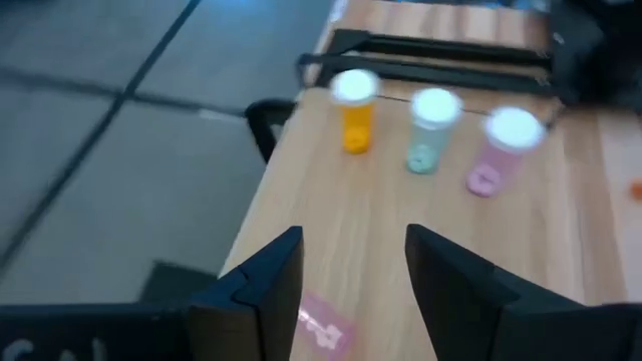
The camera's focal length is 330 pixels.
Seen by the camera, which item is not farther right, the orange bottle seen at x=357, y=113 or the pink bottle seen at x=497, y=162? -> The orange bottle.
If the camera swivels sideways, in which direction, right or left, is the pink bottle seen at x=497, y=162 lost before it is ever centred? -> Left.
